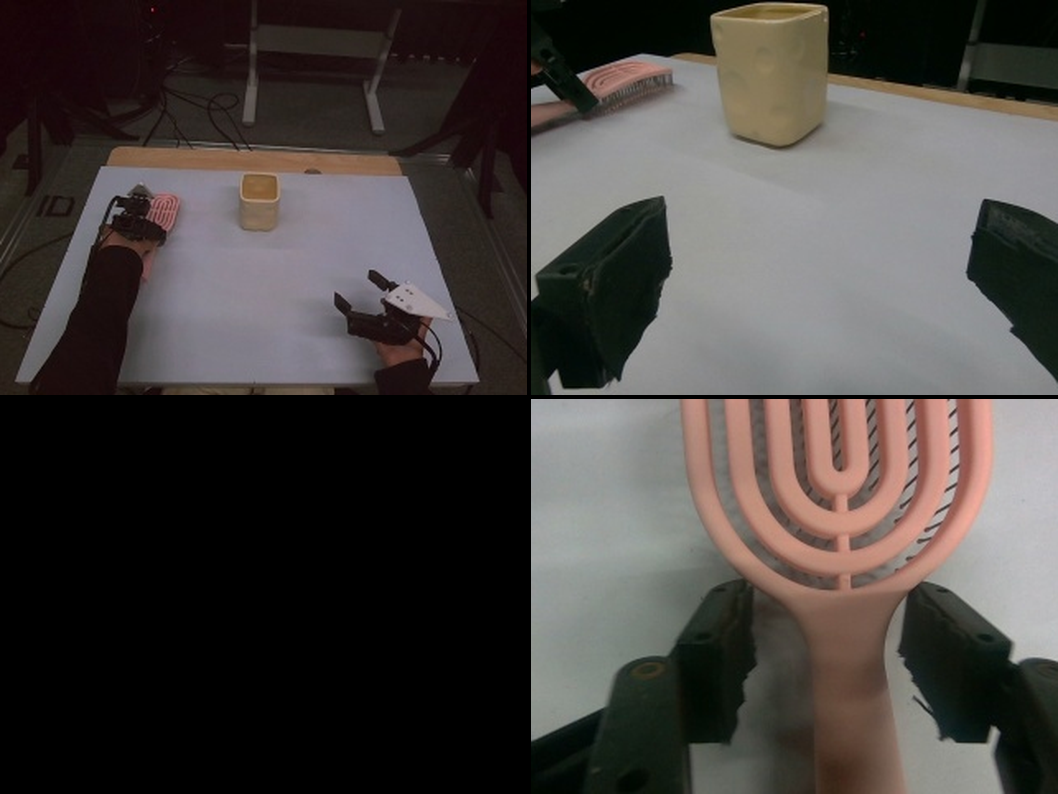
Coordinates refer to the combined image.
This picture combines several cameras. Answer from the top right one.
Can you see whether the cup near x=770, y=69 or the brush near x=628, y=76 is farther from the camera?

the brush

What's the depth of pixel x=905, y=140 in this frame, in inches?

13.3 in

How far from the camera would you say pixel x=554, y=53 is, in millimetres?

332 mm

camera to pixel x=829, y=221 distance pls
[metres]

0.249 m

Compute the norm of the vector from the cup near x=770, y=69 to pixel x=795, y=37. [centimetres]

3.1 cm

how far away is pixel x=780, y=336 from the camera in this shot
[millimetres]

179 mm

